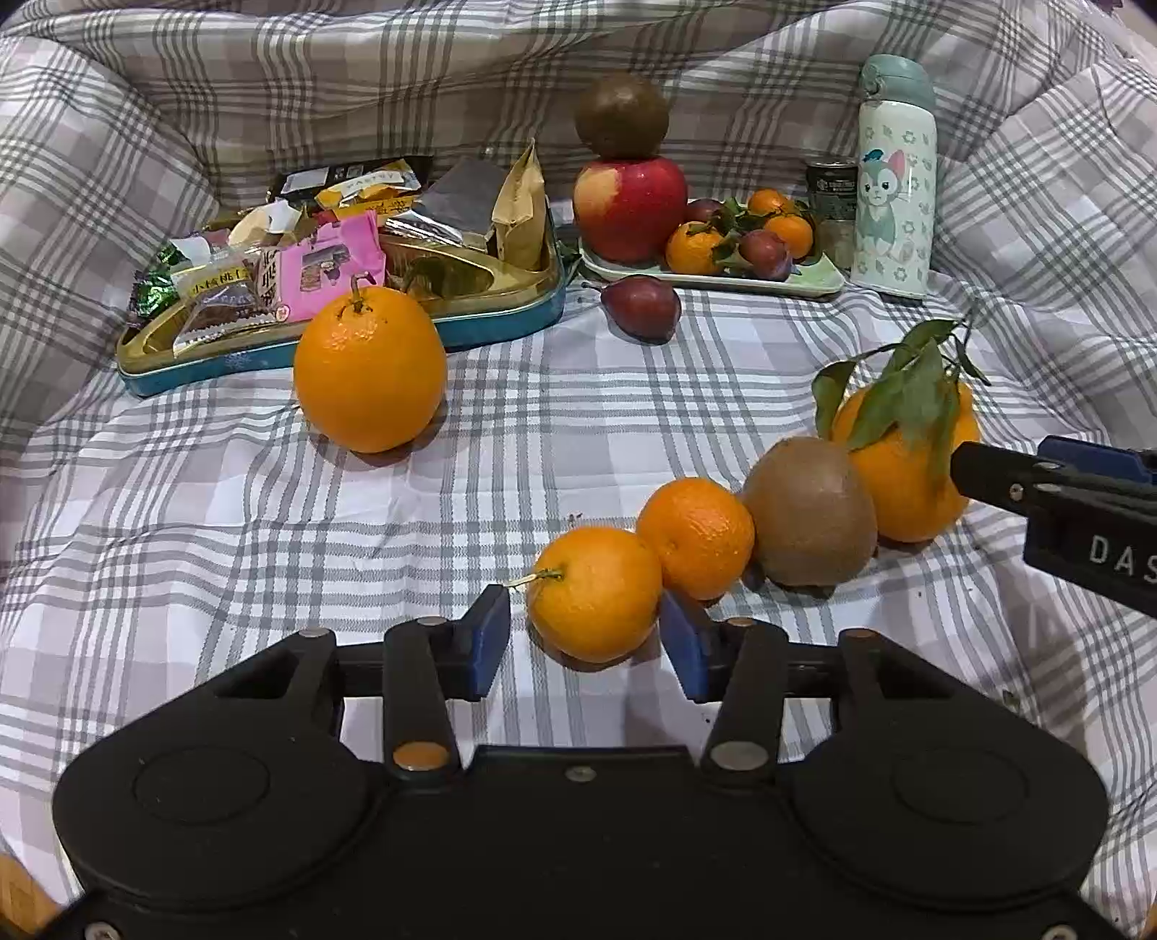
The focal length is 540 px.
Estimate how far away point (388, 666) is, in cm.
8.2
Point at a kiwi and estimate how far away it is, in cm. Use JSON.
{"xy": [809, 513], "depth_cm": 16.9}
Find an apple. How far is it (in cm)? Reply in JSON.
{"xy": [629, 210], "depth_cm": 30.2}
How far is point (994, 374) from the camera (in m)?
0.297
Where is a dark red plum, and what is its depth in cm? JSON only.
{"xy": [643, 308], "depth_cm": 27.7}
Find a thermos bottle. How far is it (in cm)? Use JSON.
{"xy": [895, 181], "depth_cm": 29.6}
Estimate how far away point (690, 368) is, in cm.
27.8
